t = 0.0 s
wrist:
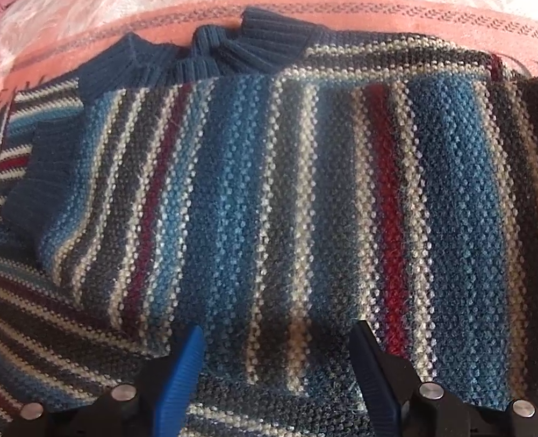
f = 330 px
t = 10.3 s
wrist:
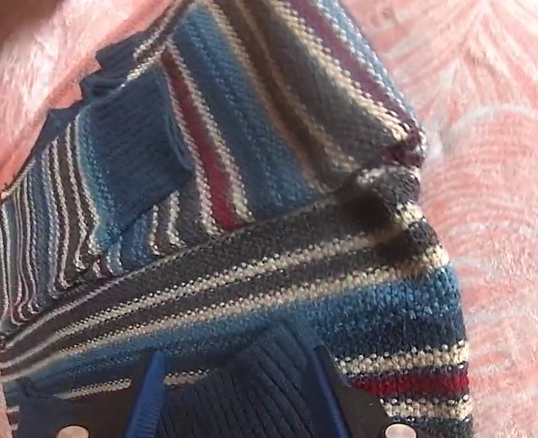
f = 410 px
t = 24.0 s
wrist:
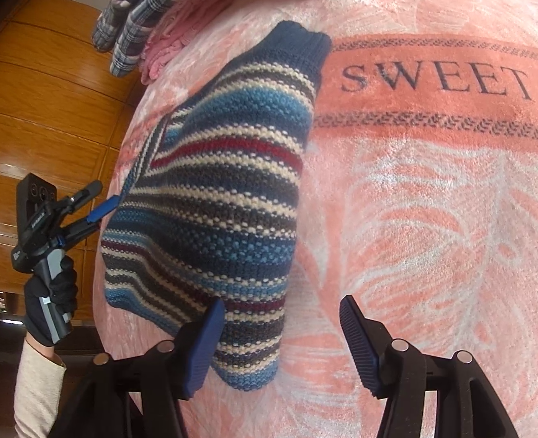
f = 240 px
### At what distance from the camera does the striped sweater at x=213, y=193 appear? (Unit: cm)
Estimated at 13.3 centimetres.

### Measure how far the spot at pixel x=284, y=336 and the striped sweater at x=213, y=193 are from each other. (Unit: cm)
Looks like 12.6 centimetres.

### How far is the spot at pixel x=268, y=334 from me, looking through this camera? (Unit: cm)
Looks like 13.8 centimetres.

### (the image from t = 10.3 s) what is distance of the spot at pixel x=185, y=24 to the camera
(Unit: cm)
That's 26.8 centimetres.

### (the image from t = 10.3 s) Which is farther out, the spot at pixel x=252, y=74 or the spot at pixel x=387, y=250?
The spot at pixel x=252, y=74 is the farther one.

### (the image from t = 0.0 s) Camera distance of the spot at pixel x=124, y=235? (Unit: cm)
It's roughly 16.2 centimetres from the lens.

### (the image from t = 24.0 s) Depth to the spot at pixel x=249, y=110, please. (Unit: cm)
It's about 13.4 centimetres away.

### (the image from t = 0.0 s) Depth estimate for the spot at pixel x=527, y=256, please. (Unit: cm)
It's about 10.8 centimetres away.

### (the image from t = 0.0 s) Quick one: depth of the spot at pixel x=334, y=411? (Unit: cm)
12.4 centimetres from the camera.

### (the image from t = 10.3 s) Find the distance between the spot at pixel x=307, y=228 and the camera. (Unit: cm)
Its depth is about 21.4 centimetres.

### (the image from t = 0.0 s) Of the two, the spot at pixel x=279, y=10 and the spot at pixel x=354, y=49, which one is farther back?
The spot at pixel x=279, y=10 is deeper.

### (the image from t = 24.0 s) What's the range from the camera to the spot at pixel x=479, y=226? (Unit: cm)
That's 10.6 centimetres.

